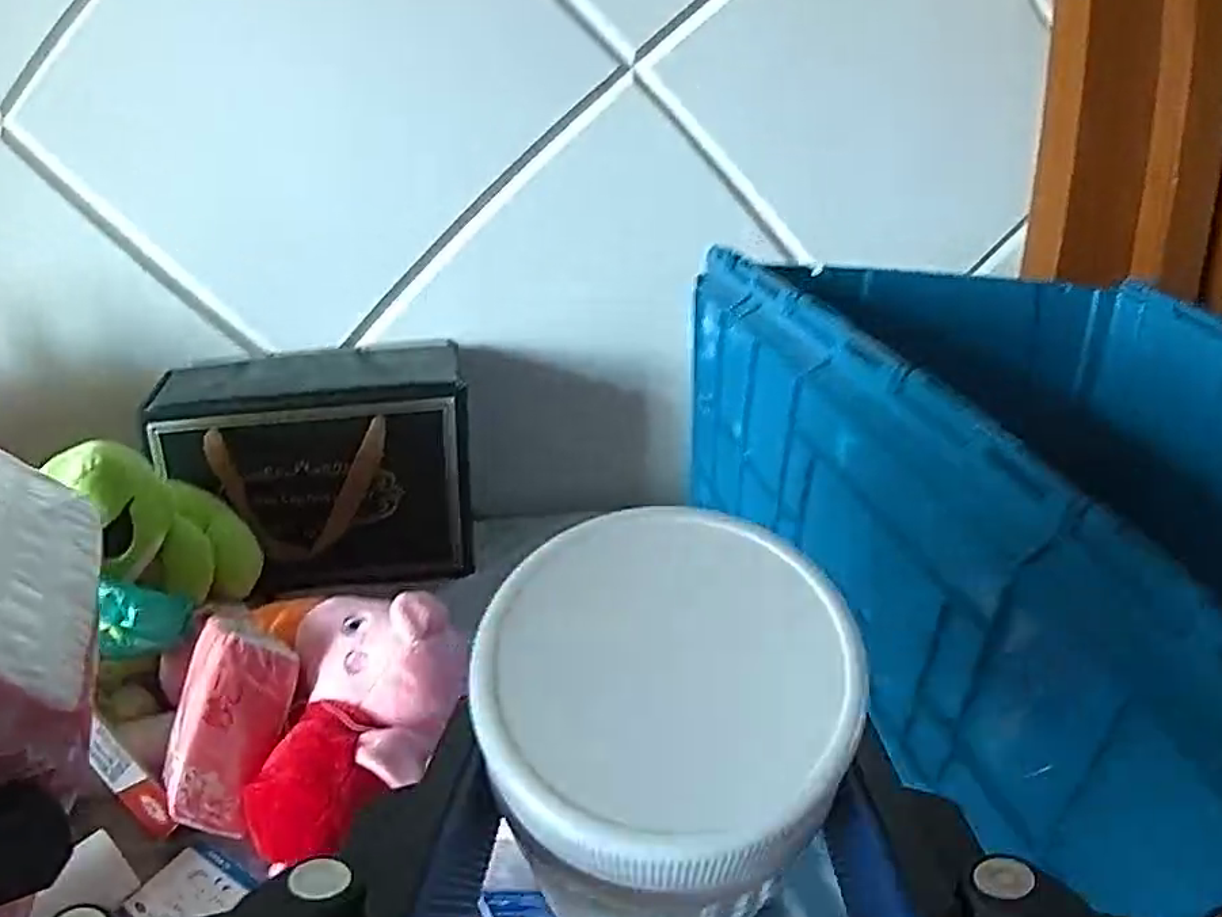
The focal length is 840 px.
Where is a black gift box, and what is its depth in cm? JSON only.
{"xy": [332, 449], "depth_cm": 63.9}
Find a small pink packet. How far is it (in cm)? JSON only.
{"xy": [235, 700], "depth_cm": 41.7}
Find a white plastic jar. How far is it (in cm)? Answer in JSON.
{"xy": [665, 669], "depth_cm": 8.5}
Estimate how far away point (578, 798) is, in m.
0.077
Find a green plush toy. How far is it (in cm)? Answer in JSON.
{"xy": [167, 535], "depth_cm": 51.5}
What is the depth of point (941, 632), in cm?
28.5
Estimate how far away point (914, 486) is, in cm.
30.0
